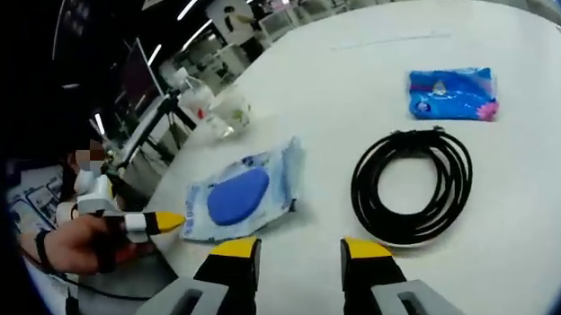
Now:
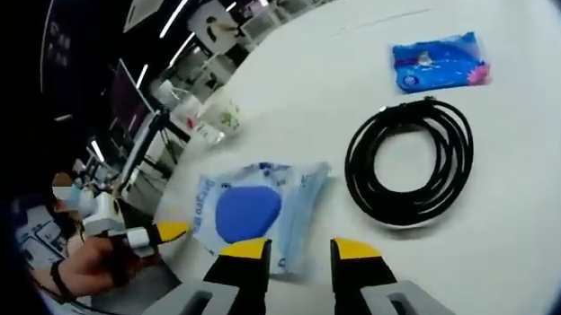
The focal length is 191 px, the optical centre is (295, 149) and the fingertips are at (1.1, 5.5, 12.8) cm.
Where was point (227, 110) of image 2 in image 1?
[240, 108]
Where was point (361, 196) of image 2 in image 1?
[363, 211]
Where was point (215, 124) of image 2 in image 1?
[225, 118]
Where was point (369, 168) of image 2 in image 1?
[373, 186]
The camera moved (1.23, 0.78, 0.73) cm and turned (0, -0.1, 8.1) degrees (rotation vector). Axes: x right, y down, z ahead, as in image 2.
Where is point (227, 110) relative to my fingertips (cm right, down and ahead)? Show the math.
In image 1: (240, 108)
Lens distortion: small
Corrected for the turn = (240, 108) rotated by (0, 0.1, -8.1) degrees = (235, 116)
Disparity in x = 235 − 227 = 8 px, too small to triangulate
Estimated depth ≈ 32.0 cm
Right of the camera ≈ -12.1 cm
Down from the camera ≈ -6.9 cm
Offset = (right, down, depth) − fingertips = (-12.1, -6.9, 32.0) − (1.1, 5.5, 12.8) = (-13.2, -12.4, 19.2) cm
Is that point where the fingertips would close? no
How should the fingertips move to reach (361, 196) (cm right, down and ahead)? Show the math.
In image 1: (363, 211)
Lens distortion: too large to triangulate
Estimated depth ≈ 14.3 cm
Right of the camera ≈ 5.3 cm
Down from the camera ≈ 3.8 cm
Offset = (right, down, depth) − fingertips = (5.3, 3.8, 14.3) − (1.1, 5.5, 12.8) = (4.2, -1.7, 1.5) cm
Is that point where the fingertips would close? no
